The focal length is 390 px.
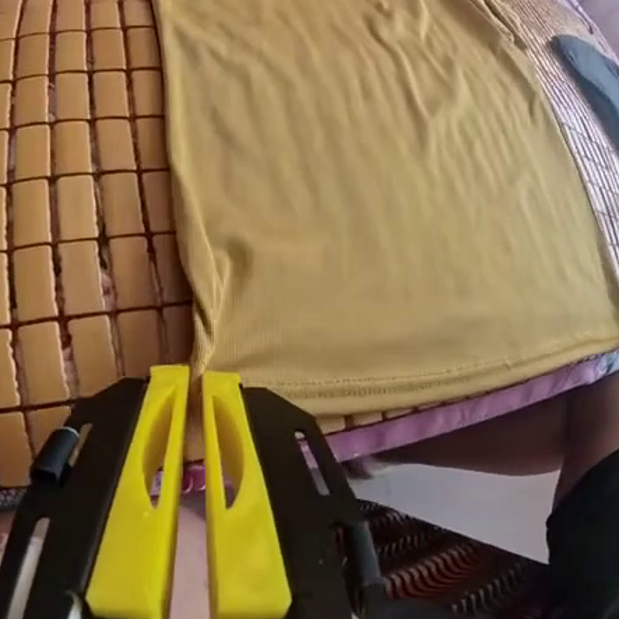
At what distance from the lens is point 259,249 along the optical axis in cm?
28.3

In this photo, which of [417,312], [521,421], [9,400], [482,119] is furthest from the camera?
[521,421]

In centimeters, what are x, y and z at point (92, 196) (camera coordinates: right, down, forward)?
(-14.2, -8.3, 23.8)

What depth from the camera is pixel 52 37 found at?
0.252 meters

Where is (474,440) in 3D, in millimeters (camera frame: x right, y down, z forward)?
(366, 263, 800)

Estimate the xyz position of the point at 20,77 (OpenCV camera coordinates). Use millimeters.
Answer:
(-213, -200, 231)

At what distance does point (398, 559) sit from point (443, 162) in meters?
0.563

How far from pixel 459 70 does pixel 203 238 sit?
17.42 inches

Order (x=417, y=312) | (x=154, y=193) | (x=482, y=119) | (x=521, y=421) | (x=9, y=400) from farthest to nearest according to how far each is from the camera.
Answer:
(x=521, y=421) → (x=482, y=119) → (x=417, y=312) → (x=154, y=193) → (x=9, y=400)

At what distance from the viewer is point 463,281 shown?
0.362m

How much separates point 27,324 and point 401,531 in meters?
0.710

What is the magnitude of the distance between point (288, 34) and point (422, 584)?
70.3 centimetres

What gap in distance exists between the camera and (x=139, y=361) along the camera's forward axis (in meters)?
0.226

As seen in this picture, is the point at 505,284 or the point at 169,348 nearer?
the point at 169,348

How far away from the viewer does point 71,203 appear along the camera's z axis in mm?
230

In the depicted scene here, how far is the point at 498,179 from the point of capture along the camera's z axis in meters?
0.429

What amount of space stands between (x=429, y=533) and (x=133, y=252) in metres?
0.691

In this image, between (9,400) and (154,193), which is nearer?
(9,400)

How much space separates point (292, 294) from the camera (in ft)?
0.936

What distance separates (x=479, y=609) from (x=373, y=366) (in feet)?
1.334

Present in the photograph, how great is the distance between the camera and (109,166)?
0.818 ft

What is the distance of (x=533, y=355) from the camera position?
392 mm
